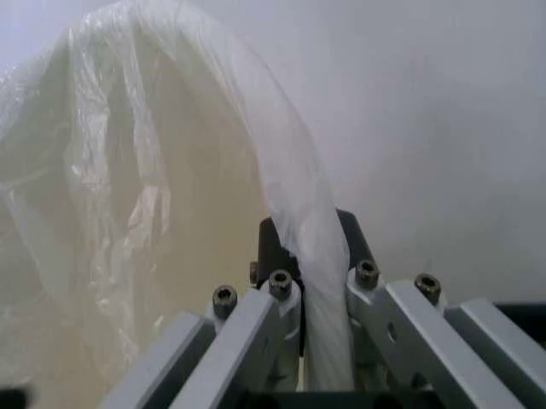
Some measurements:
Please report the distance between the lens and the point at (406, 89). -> Approx. 313 millimeters.
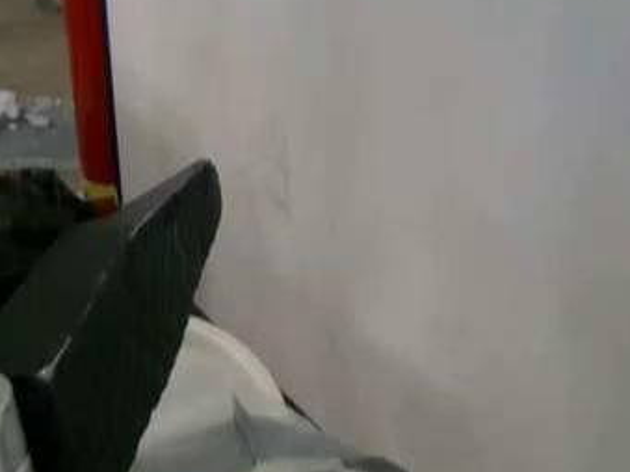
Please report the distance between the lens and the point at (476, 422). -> Approx. 528 millimeters.
